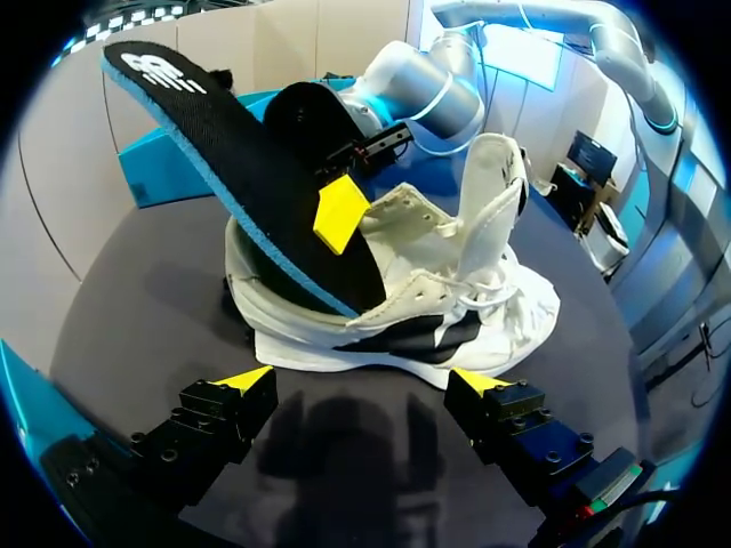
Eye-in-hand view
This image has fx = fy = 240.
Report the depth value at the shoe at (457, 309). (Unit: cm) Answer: Approximately 13.9 cm
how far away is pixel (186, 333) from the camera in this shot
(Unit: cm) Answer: Approximately 19.1 cm
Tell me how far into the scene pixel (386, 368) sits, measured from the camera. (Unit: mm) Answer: Approximately 191 mm
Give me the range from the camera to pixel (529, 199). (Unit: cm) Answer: Approximately 42.9 cm
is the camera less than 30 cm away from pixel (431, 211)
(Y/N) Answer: Y
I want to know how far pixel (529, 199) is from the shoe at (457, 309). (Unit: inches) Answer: Approximately 18.7 in
